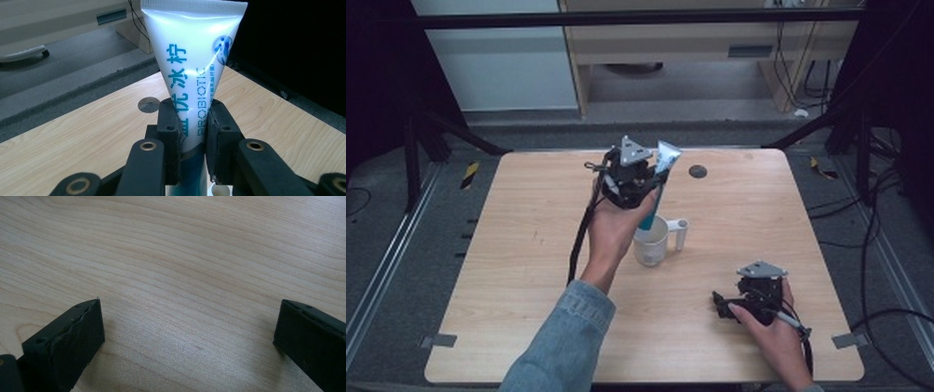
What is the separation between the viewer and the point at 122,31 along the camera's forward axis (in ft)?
6.20

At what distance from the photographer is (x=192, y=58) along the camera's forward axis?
0.08 m

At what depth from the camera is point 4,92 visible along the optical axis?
4.417ft

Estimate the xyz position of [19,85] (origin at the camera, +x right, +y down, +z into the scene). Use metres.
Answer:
(-1.079, -0.085, 1.396)

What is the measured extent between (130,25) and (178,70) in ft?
5.80

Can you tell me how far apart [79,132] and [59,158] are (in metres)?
0.06

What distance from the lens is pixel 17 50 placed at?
111.1 centimetres

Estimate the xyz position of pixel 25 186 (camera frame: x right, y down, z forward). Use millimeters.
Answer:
(-229, 137, 304)

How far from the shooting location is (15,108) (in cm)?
124.2

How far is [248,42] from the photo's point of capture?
946mm

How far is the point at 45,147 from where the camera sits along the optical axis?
0.35m

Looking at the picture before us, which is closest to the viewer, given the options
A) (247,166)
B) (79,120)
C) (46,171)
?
(247,166)

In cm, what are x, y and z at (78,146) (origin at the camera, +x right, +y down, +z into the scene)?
(-17.0, 8.7, 35.8)

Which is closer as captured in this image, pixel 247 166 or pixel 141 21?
pixel 247 166

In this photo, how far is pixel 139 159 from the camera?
6.3 centimetres

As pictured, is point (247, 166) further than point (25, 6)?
No

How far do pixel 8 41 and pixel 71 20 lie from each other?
34.0 centimetres

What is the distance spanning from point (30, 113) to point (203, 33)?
1461mm

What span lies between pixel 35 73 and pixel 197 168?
1.76 metres

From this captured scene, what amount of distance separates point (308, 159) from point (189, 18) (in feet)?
1.24

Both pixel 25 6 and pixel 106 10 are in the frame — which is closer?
pixel 25 6

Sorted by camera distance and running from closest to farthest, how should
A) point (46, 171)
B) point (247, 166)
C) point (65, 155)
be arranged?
point (247, 166) < point (46, 171) < point (65, 155)

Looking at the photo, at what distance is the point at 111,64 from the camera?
5.241ft
